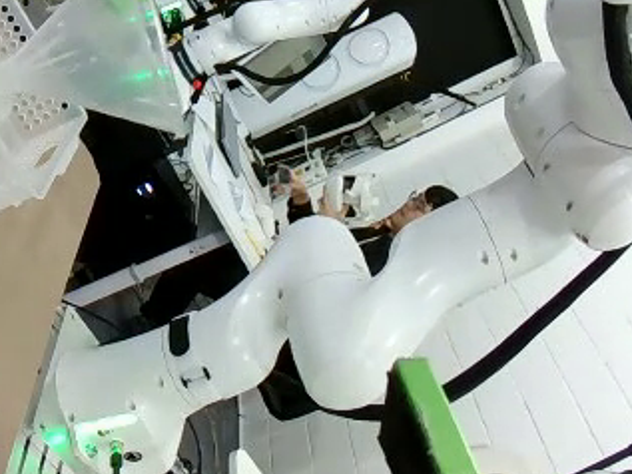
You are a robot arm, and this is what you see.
Relative to the camera, the spot at pixel (240,243) sits at a depth of 191 centimetres.
The distance from the camera to the spot at pixel (569,409) is 271 centimetres.
Straight-line distance, the spot at pixel (539,455) to the spot at pixel (605,333): 62 centimetres.
